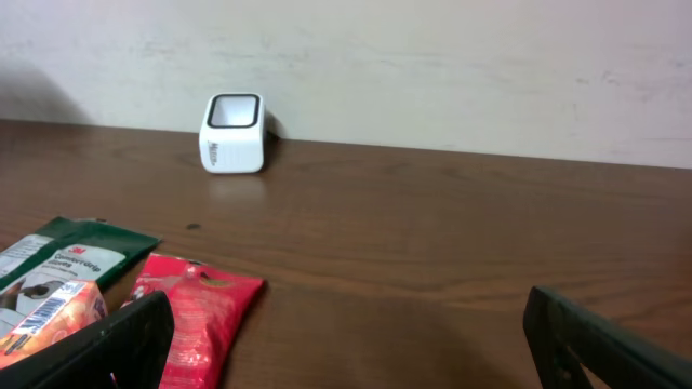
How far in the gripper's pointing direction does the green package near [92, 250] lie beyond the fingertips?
about 21.1 centimeters
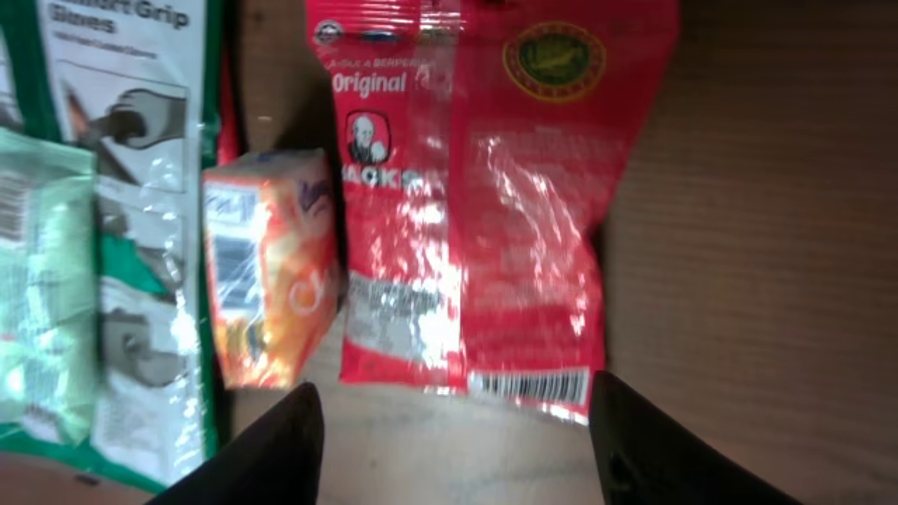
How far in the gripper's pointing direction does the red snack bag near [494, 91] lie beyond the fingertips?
about 6.6 centimeters
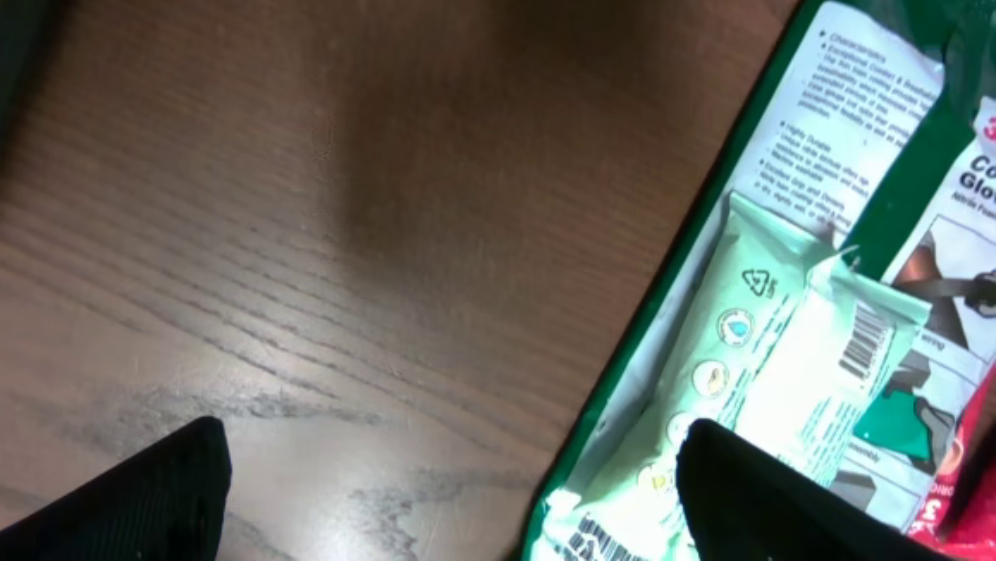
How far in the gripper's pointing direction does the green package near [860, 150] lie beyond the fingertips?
about 12.4 centimeters
